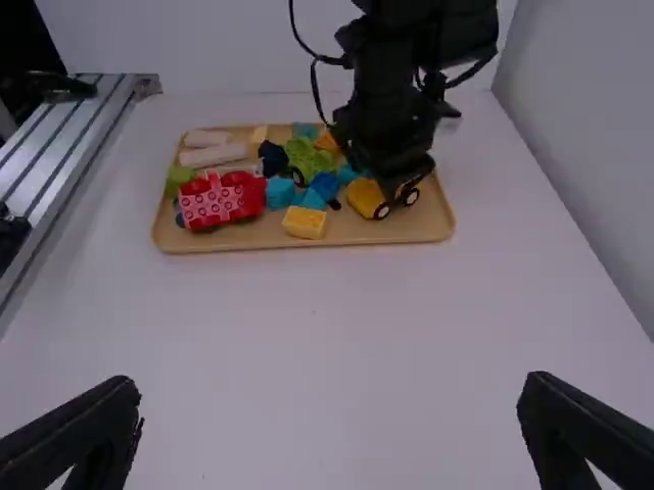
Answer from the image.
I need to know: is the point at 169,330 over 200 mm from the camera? yes
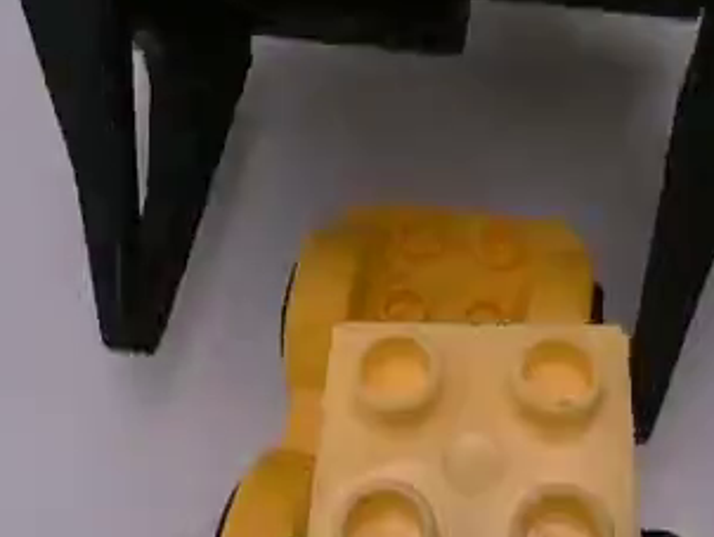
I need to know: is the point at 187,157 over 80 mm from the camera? yes
